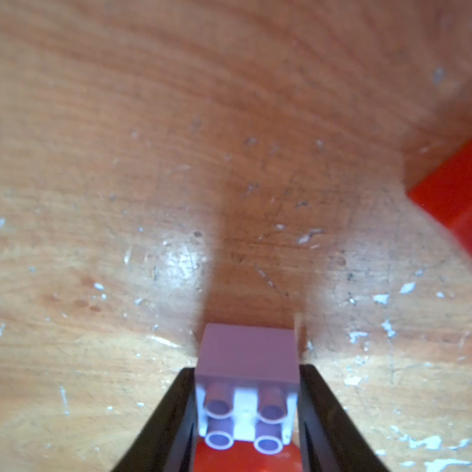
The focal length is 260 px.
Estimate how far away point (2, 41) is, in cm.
6.4
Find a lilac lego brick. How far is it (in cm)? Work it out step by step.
Position in the image: (246, 369)
Edges: (196, 384), (297, 393)
Apparent size = √((297 - 196)² + (393 - 384)²) = 101 px
Physical size ≈ 3.2 cm
Depth = focal length × physical size / apparent size = 260 × 3.2 / 101 = 8.2 cm
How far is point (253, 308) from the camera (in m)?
0.094
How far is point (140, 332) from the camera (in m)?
0.103
